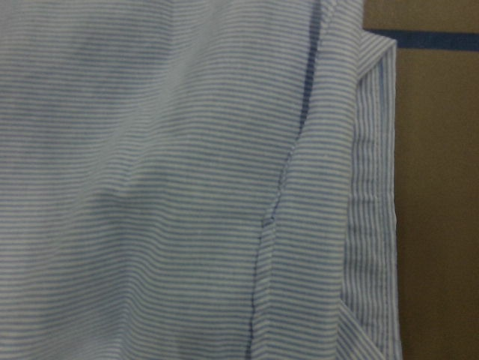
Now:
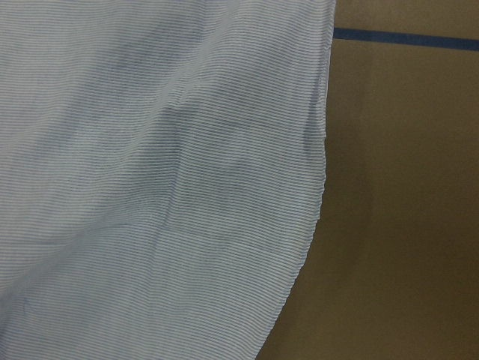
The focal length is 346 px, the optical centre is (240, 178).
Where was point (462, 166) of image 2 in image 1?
out of view
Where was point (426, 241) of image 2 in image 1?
out of view
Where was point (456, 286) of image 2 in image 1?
out of view
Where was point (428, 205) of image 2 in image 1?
out of view
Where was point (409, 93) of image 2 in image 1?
out of view
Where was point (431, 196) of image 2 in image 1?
out of view
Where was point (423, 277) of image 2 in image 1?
out of view
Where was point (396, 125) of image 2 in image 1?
out of view
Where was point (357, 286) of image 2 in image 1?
out of view
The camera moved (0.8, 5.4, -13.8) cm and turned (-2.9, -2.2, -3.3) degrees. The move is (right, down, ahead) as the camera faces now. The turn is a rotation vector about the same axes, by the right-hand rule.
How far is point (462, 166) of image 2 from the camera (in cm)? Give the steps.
Match in image 1: out of view, so can't triangulate
Depth by eye ≈ 29.9 cm
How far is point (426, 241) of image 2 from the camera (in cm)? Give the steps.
Match in image 1: out of view, so can't triangulate
Depth by eye ≈ 29.9 cm
